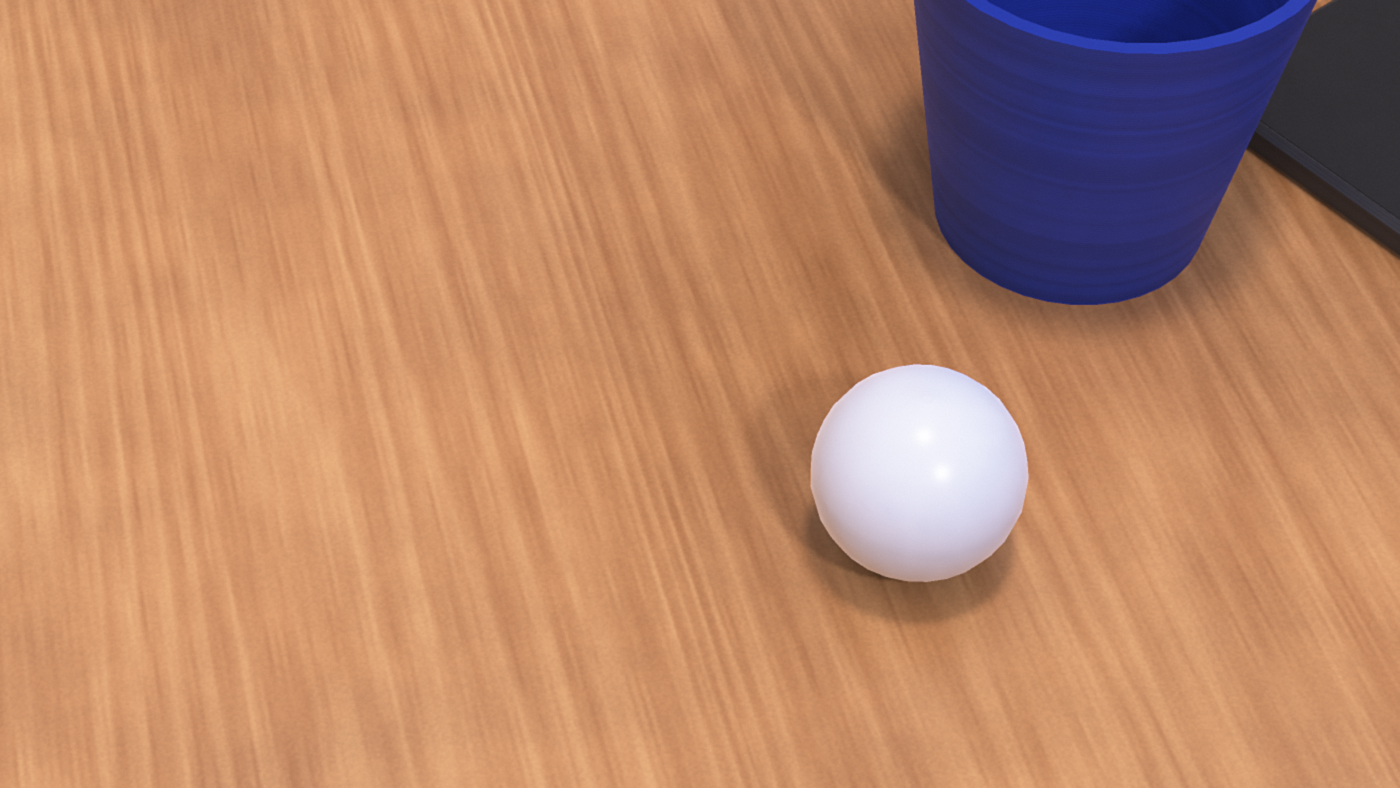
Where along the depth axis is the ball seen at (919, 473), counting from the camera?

43.3cm

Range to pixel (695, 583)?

46.0cm

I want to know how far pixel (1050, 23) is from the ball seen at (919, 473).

14.0cm

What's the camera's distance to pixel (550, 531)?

46.8cm

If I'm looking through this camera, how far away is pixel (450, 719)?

43.8cm

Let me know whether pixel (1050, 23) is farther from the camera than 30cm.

yes

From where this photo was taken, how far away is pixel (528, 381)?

49.4cm

